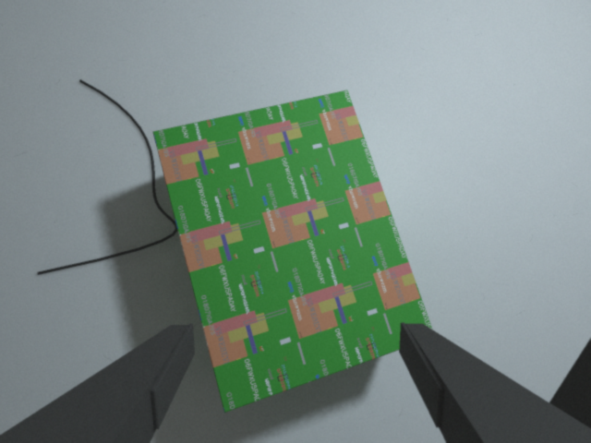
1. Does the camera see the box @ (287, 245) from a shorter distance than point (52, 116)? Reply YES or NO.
YES
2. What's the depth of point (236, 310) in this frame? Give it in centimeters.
29.9 cm.
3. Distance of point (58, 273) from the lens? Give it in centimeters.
It's roughly 37.9 cm from the lens.
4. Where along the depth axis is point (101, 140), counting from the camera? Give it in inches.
Looks like 16.3 in.
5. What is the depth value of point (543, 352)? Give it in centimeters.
Its depth is about 42.8 cm.
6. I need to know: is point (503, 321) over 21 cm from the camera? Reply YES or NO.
YES
